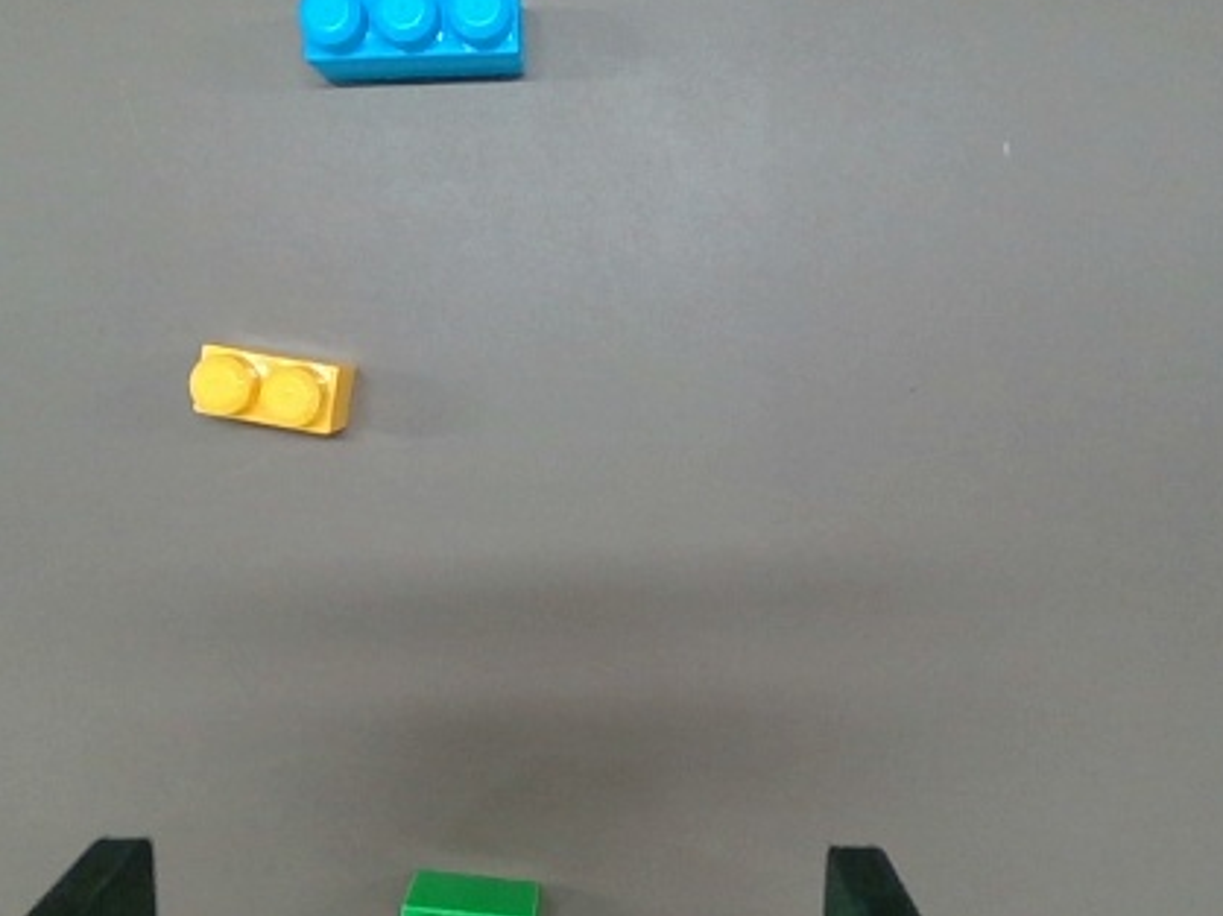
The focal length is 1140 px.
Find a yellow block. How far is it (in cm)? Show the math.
Position in the image: (250, 384)
Edges: (191, 375), (349, 403)
Size in pixels = sqrt((349 - 191)^2 + (403 - 375)^2) = 160 px
Physical size: about 7.0 cm
Distance = focal length * physical size / size in pixels = 1140 * 7.0 / 160 = 49.9 cm
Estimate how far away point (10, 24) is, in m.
0.53
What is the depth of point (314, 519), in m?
0.55
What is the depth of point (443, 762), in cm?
55.9
